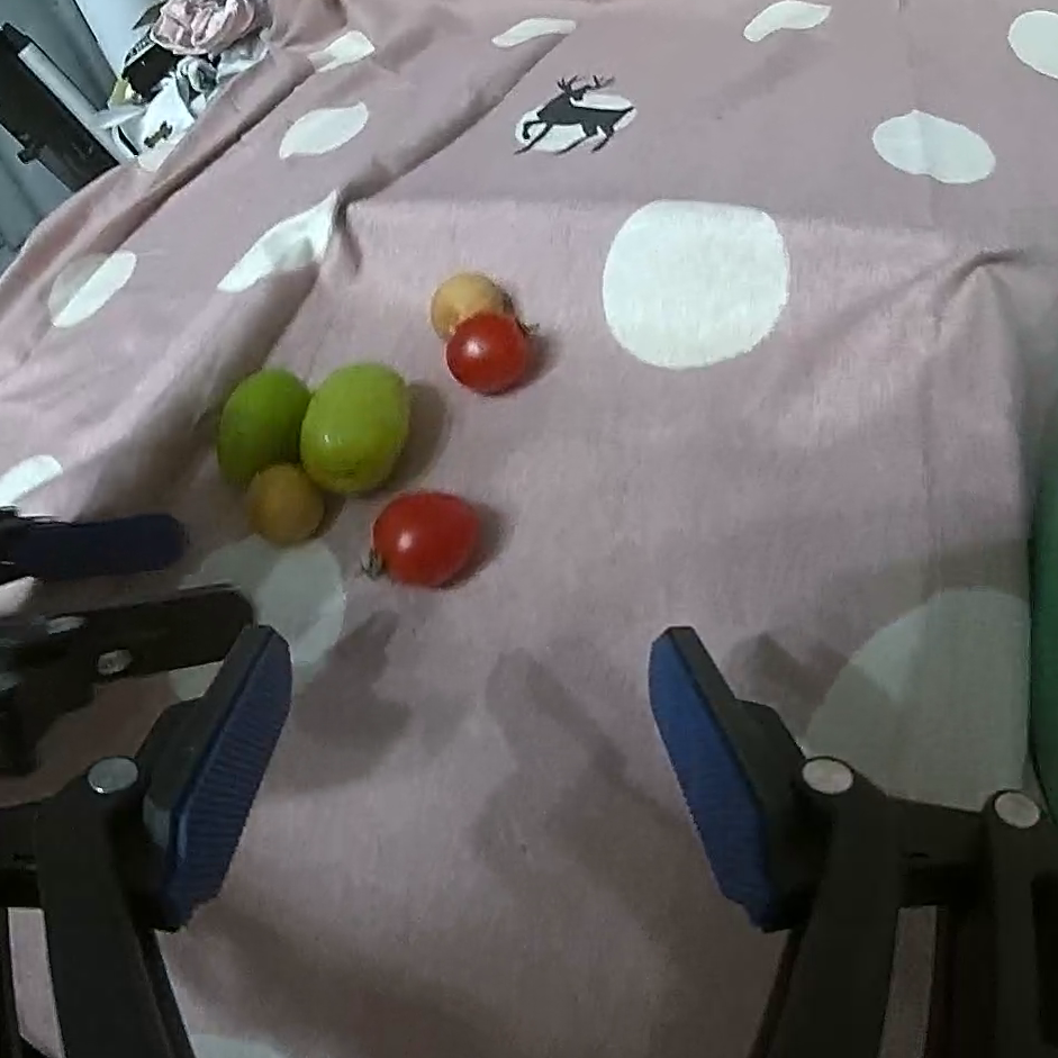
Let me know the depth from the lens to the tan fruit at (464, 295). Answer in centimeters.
25.2 centimeters, roughly.
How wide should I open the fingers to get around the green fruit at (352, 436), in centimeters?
3.5 centimeters wide.
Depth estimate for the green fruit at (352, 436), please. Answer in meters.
Maybe 0.214 meters.
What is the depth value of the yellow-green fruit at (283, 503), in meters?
Around 0.218 meters.
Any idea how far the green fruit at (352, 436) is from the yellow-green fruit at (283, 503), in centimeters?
That's roughly 3.2 centimeters.
